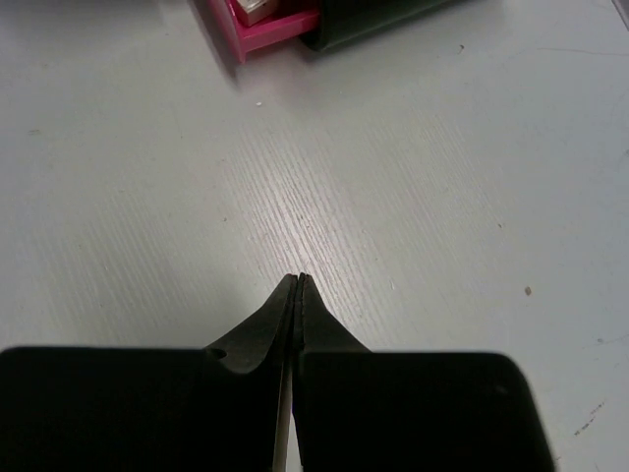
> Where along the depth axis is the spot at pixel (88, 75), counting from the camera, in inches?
around 10.5 in
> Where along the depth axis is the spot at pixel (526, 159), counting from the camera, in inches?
around 12.4 in
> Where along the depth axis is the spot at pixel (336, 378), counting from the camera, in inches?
around 1.3 in
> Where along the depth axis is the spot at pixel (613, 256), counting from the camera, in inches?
around 12.5 in
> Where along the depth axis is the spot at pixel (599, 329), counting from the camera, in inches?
around 12.1 in
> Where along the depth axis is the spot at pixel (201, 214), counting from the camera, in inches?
around 10.5 in
